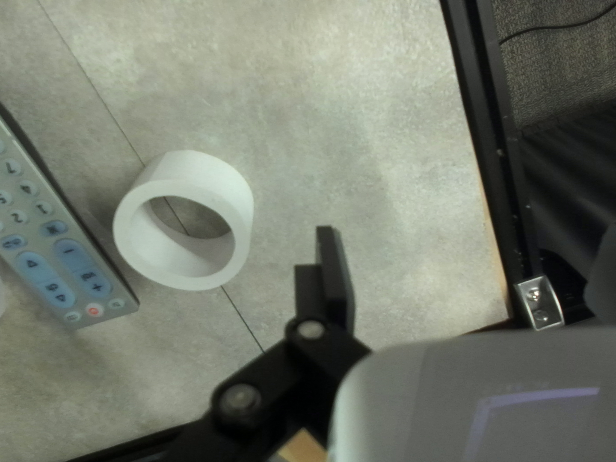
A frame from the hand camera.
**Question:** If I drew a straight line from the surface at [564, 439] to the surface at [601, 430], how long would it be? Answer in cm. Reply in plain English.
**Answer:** A string stretched from the surface at [564, 439] to the surface at [601, 430] would measure 0.6 centimetres.

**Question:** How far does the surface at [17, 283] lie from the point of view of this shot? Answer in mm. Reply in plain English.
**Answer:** The range from the camera to the surface at [17, 283] is 279 millimetres.

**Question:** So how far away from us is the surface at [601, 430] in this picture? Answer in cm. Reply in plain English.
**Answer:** From the lens, the surface at [601, 430] is about 6.9 centimetres away.

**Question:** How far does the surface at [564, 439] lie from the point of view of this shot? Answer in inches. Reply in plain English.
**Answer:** From where the picture was taken, the surface at [564, 439] is about 2.7 inches away.

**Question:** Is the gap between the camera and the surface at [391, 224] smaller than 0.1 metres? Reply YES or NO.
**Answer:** NO.

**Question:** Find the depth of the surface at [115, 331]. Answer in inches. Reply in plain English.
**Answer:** The surface at [115, 331] has a depth from the camera of 11.9 inches.

